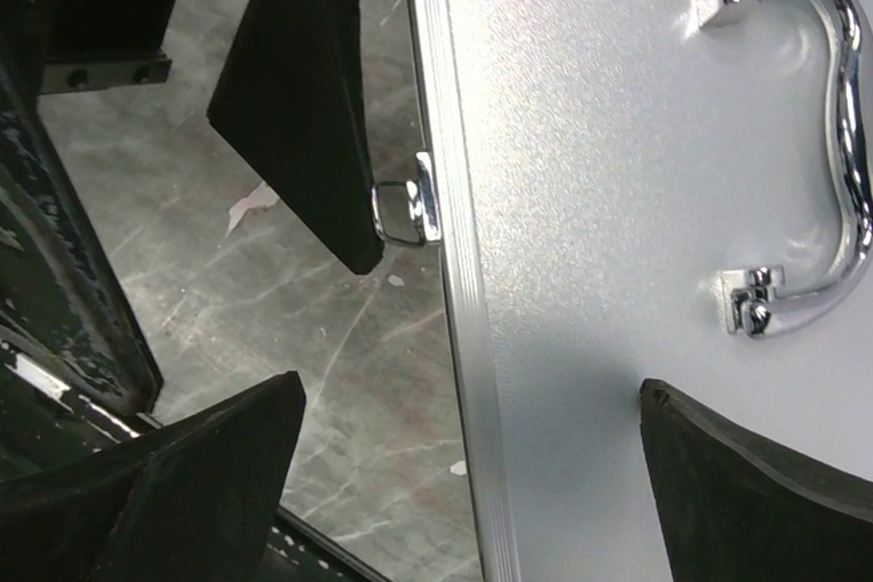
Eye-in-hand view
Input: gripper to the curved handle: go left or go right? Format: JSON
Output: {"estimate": "right"}
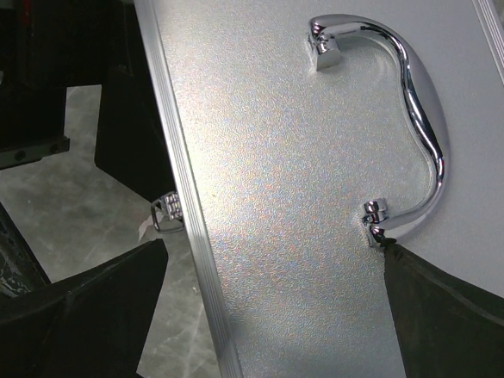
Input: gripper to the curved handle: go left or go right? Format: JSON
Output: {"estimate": "right"}
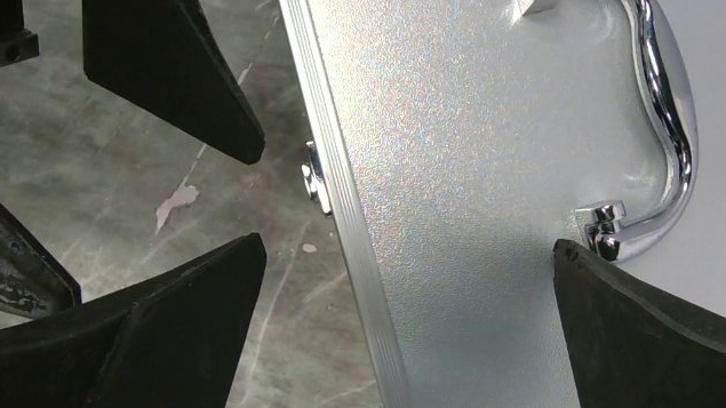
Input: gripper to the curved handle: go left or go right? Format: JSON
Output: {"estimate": "right"}
